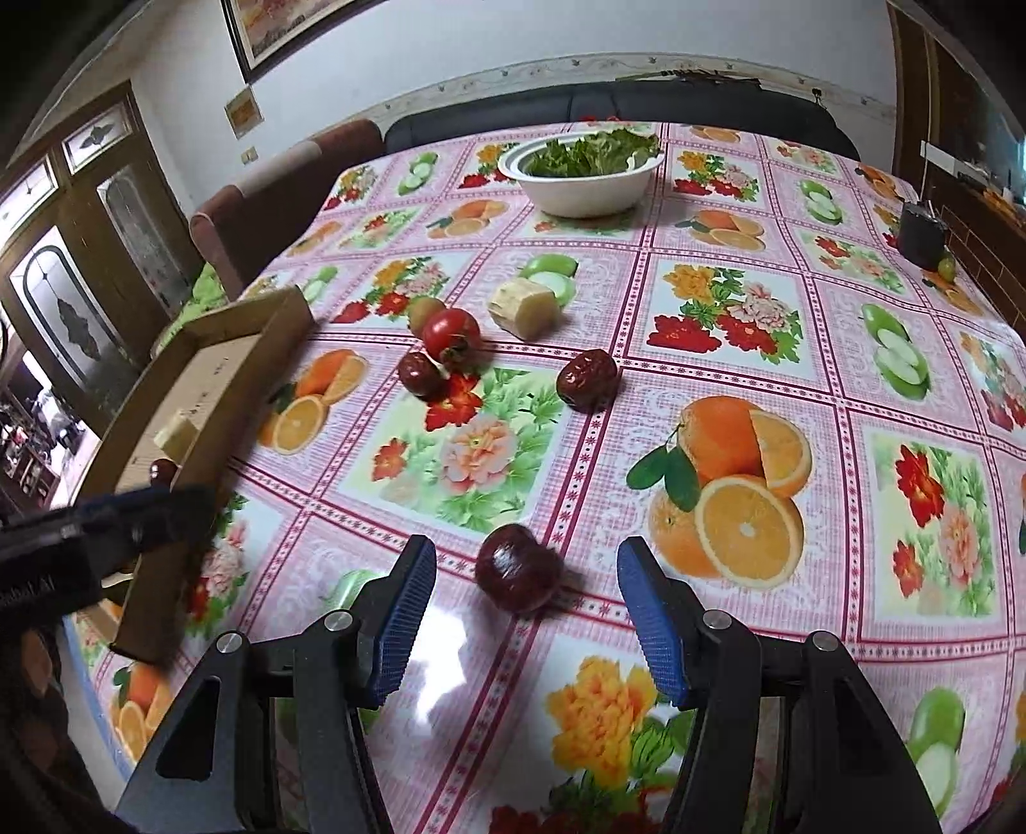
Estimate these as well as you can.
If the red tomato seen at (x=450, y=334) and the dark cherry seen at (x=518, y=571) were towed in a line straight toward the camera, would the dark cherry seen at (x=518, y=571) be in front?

Yes

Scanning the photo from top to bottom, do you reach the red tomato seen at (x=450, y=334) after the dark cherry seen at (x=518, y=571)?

No

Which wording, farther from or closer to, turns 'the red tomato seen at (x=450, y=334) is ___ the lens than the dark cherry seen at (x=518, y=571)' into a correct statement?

Farther from

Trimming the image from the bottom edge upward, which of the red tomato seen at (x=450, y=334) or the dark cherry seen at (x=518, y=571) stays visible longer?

The red tomato

